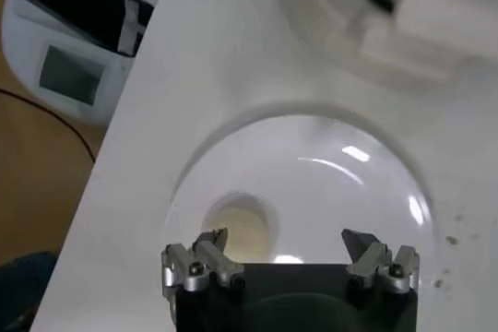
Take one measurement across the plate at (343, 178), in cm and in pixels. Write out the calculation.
True size: about 28.9 cm
Edge pixels: (177, 189), (419, 189)
Apparent size = 419 - 177 = 242 px
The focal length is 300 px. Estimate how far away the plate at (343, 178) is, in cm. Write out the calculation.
Depth = focal length * true size / apparent size = 300 * 28.9 / 242 = 35.8 cm
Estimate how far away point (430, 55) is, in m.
0.24
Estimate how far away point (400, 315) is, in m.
0.13
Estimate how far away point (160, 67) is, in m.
0.37
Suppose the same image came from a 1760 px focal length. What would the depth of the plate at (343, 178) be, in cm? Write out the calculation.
Depth = focal length * true size / apparent size = 1760 * 28.9 / 242 = 210.2 cm
